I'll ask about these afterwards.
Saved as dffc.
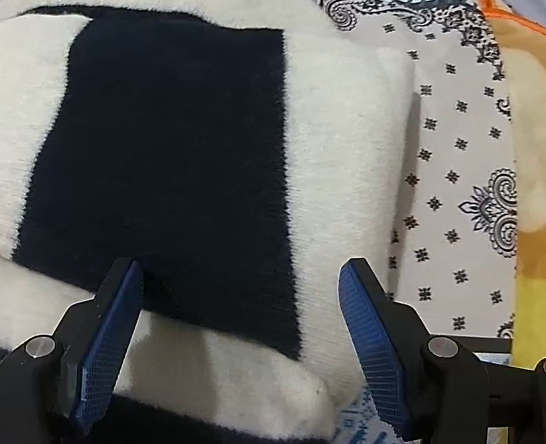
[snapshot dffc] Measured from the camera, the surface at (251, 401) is 125 millimeters away.
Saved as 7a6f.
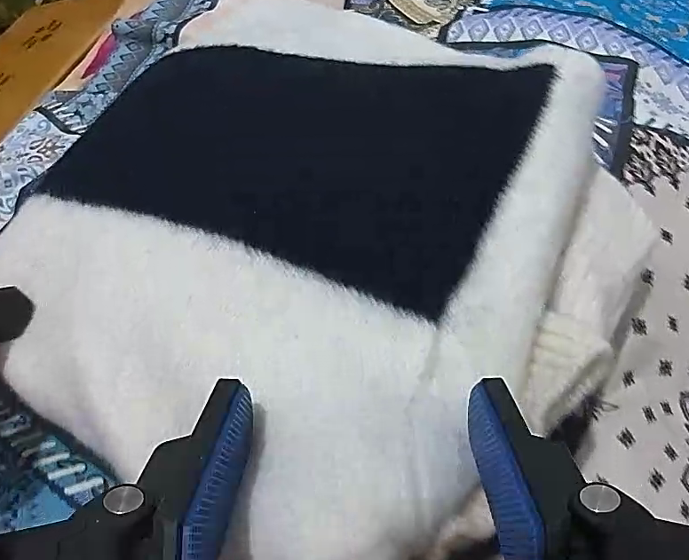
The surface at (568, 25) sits 293 millimeters from the camera.
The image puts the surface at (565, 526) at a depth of 71 millimeters.
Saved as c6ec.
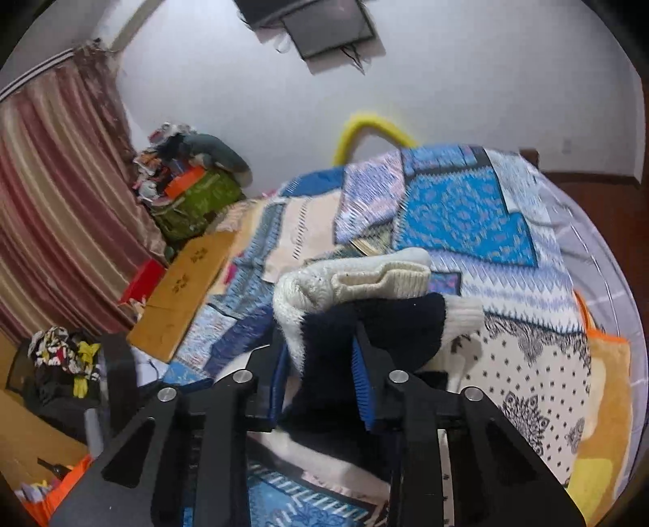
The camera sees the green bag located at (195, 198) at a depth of 1381 millimeters.
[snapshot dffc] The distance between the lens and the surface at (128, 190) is 137 millimeters.
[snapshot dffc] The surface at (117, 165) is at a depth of 142 millimeters.
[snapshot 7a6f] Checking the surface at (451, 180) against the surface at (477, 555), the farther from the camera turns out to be the surface at (451, 180).
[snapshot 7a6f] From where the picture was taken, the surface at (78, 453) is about 172 millimeters away.
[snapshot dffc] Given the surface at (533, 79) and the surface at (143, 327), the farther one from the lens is the surface at (533, 79).
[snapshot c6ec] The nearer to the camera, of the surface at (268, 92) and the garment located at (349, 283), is the garment located at (349, 283).
